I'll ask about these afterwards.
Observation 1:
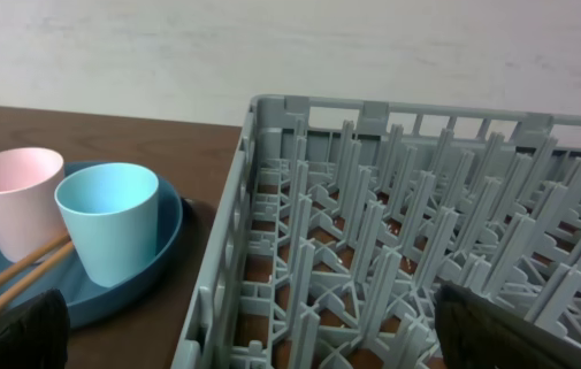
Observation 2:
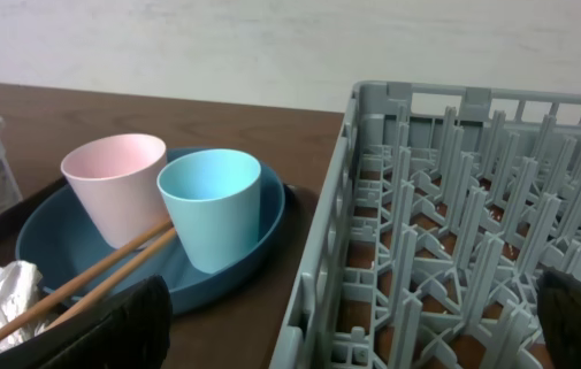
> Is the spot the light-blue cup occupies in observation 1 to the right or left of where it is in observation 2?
left
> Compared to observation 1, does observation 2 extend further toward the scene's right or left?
left
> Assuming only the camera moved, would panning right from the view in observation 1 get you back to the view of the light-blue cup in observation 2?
no
